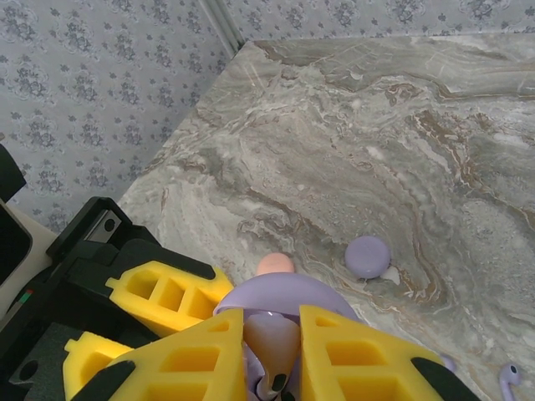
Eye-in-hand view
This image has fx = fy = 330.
Is the width of the lilac disc at (366, 252) under 22 millimeters?
no

Relative to the pale lilac-pink earbud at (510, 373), is the pinkish disc at (276, 262) on the left or the right in the image?
left

Relative to where the pale lilac-pink earbud is in the frame, is the lilac disc at (366, 252) up or down?
up

To get the lilac disc at (366, 252) over to the pale lilac-pink earbud, would it have to go right or left in the image?
right

